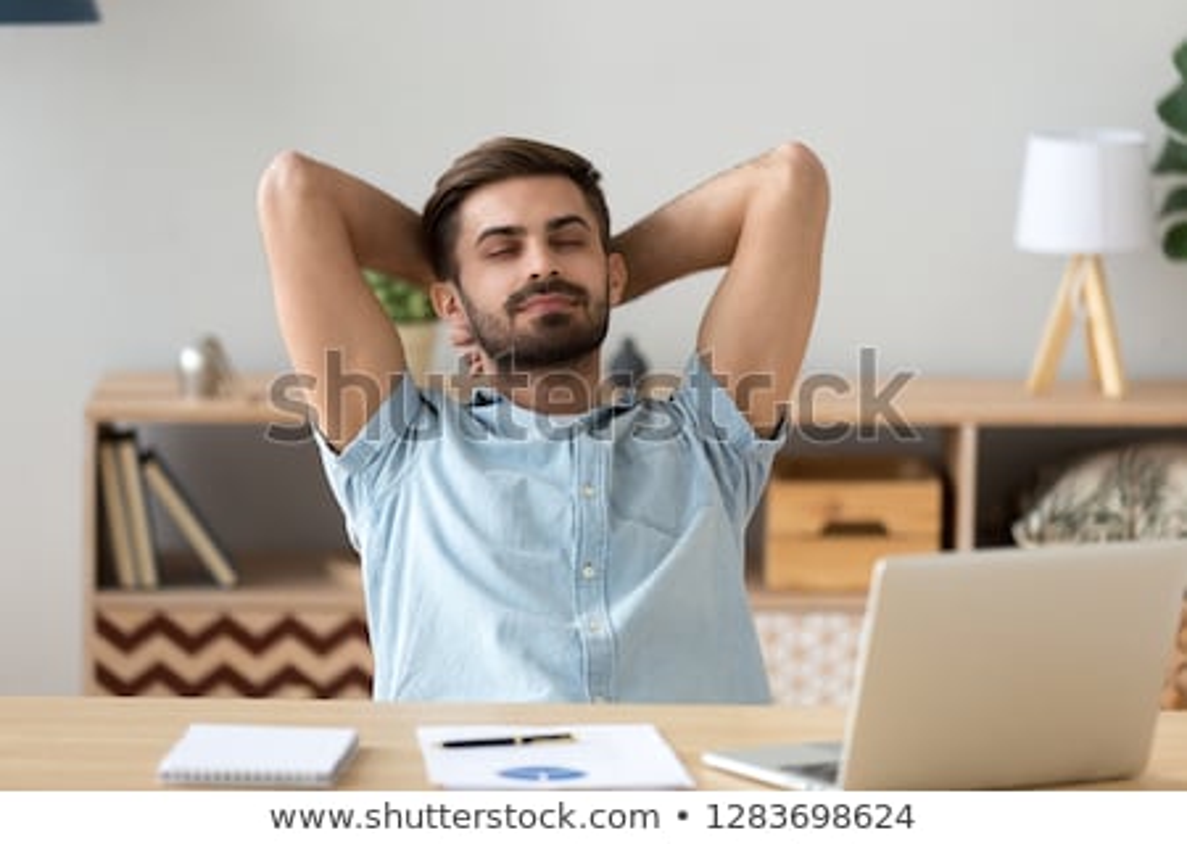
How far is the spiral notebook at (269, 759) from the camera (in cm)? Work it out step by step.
Edge pixels: (164, 756), (352, 754)
True span ≈ 13.9 cm
Span in the image = √((352 − 164)² + (756 − 754)²) = 188 px
Focal length ≈ 4140 px
Depth = focal length × true span ÷ span in the image = 4140 × 13.9 ÷ 188 = 306.1 cm
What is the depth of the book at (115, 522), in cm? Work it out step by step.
Edge pixels: (104, 438), (127, 588)
True span ≈ 24.4 cm
Span in the image = √((127 − 104)² + (588 − 438)²) = 152 px
Depth = focal length × true span ÷ span in the image = 4140 × 24.4 ÷ 152 = 664.6 cm
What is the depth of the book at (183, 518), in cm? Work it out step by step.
Edge pixels: (140, 451), (233, 587)
True span ≈ 26.7 cm
Span in the image = √((233 − 140)² + (587 − 451)²) = 165 px
Depth = focal length × true span ÷ span in the image = 4140 × 26.7 ÷ 165 = 669.9 cm
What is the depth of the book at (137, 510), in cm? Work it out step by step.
Edge pixels: (124, 432), (151, 588)
True span ≈ 25.4 cm
Span in the image = √((151 − 124)² + (588 − 432)²) = 158 px
Depth = focal length × true span ÷ span in the image = 4140 × 25.4 ÷ 158 = 665.5 cm
